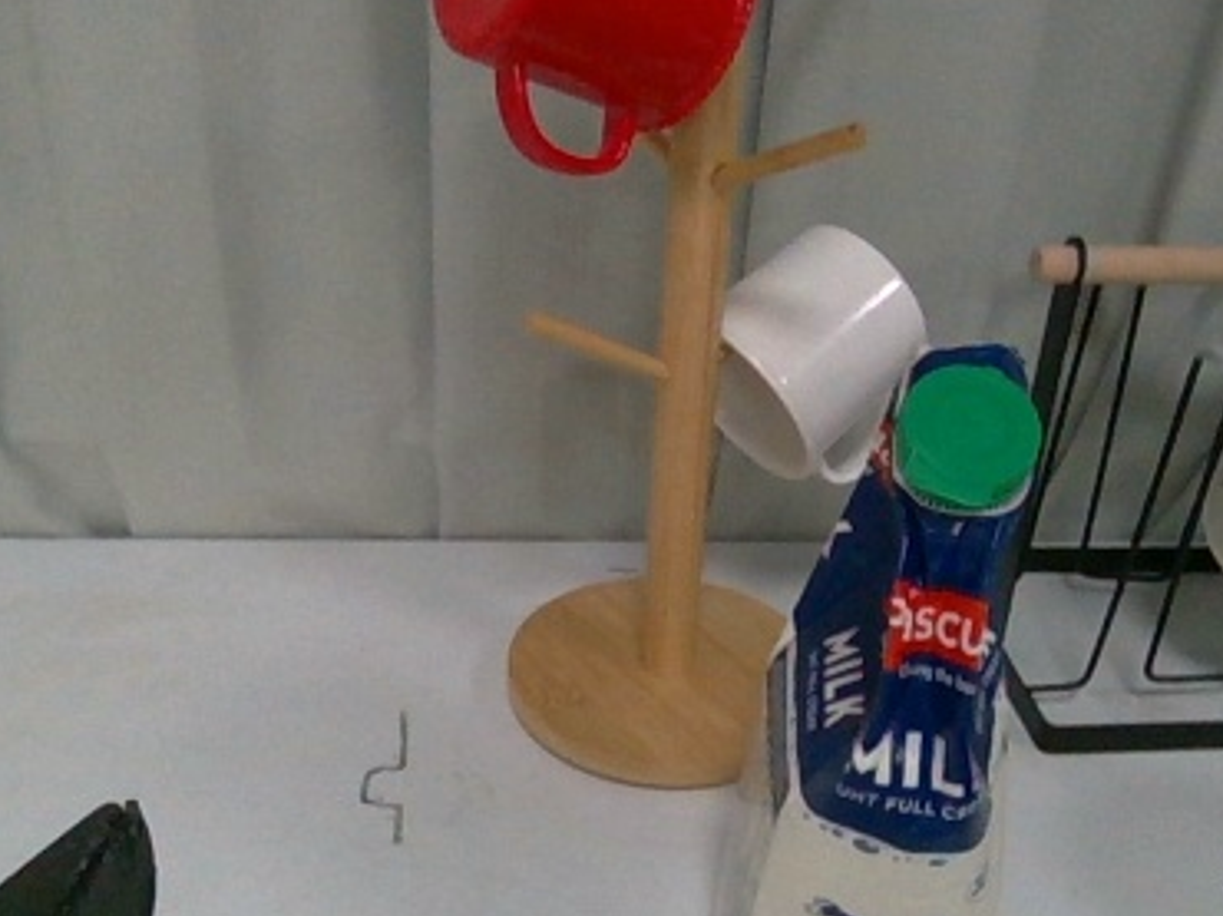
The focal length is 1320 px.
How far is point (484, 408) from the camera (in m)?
0.559
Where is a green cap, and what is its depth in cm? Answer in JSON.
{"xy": [970, 428], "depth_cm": 27.3}
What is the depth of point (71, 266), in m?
0.519
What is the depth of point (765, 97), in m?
0.479
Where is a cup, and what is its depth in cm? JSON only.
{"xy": [824, 329], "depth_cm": 44.7}
